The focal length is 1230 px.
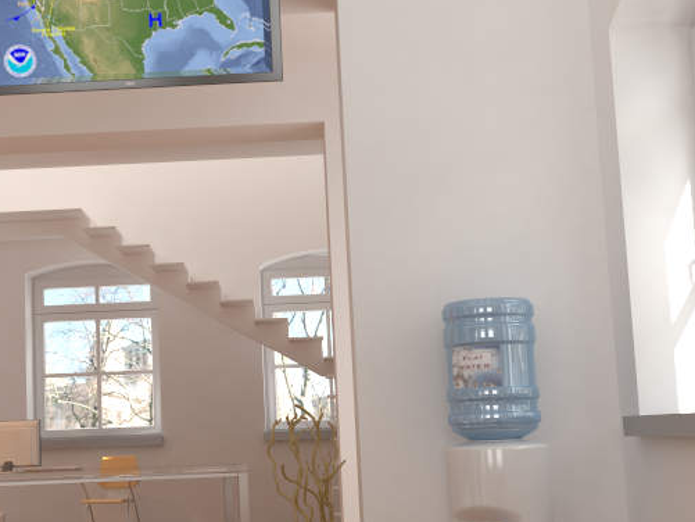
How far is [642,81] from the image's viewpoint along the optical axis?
17.5 ft

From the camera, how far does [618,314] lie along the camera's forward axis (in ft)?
17.7

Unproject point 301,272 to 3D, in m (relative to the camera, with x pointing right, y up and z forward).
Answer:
(-0.46, -0.12, 12.23)

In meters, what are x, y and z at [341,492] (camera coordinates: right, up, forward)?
(-0.04, -1.47, 7.82)

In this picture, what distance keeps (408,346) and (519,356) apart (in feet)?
1.90

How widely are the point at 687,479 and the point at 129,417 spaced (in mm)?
9919

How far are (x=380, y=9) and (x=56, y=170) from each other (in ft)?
22.9

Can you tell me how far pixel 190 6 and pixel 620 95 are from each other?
189 cm

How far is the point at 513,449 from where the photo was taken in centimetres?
493

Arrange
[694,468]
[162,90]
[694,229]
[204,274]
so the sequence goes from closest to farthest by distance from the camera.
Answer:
[694,468] < [694,229] < [162,90] < [204,274]

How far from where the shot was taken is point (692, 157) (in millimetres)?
5282

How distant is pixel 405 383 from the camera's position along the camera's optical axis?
5.41 m

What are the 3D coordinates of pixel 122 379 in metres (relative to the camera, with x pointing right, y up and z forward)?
(-2.54, -1.34, 13.76)

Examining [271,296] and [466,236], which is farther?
[271,296]

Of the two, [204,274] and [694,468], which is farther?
[204,274]

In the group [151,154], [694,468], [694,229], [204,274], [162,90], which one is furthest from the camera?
[204,274]

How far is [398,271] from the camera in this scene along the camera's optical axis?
547 cm

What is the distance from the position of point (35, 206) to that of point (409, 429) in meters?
7.42

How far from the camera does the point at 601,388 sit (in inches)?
214

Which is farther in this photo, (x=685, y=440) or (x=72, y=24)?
(x=72, y=24)

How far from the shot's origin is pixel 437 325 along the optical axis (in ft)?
17.9

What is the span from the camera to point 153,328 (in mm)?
12095

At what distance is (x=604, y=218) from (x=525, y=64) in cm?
77
